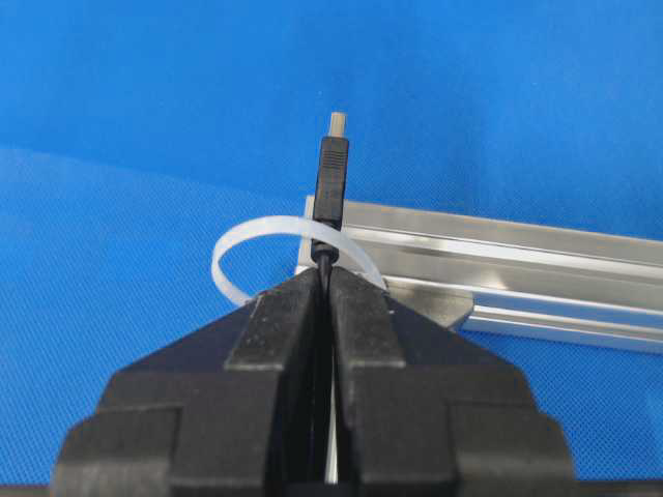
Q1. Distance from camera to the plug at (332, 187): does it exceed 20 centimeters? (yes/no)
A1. No.

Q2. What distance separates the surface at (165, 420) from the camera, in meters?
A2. 0.079 meters.

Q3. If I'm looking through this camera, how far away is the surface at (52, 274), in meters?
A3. 0.233 meters.

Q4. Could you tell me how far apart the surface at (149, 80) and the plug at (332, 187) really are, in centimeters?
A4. 16.8 centimeters.

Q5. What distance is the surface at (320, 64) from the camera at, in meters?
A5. 0.297 meters.

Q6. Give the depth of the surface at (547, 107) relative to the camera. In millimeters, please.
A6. 292 millimeters.

